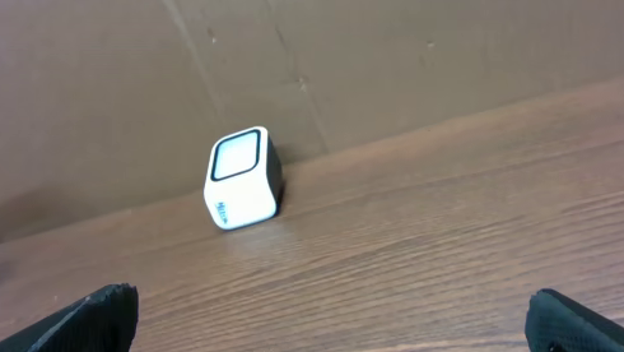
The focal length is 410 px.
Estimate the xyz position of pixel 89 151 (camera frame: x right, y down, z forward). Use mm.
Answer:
(-399, -46, 759)

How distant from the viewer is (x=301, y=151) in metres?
0.668

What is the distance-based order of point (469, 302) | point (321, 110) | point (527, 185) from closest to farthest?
point (469, 302) → point (527, 185) → point (321, 110)

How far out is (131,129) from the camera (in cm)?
71.4

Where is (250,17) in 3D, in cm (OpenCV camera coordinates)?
(-8.6, -22.4, 57.5)

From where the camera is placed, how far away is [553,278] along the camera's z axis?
0.300 meters

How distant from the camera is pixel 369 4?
535mm

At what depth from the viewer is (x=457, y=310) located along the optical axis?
31.1 centimetres

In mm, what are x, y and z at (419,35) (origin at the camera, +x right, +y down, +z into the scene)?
(146, -190, 542)

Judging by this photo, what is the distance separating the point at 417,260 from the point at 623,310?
0.511 ft

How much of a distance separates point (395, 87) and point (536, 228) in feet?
0.993

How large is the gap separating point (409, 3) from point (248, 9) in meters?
0.220

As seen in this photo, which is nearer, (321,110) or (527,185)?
(527,185)

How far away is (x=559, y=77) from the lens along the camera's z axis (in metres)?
0.533

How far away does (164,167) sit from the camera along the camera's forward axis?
741mm

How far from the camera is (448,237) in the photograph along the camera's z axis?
0.382 metres

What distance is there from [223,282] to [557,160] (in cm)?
37.9

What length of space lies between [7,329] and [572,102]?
2.565ft

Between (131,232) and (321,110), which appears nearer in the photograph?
(321,110)

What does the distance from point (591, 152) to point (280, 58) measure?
1.345ft

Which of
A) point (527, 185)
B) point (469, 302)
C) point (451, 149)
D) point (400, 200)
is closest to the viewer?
point (469, 302)

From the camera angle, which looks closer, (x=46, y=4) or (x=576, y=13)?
(x=576, y=13)

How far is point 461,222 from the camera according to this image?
15.51 inches
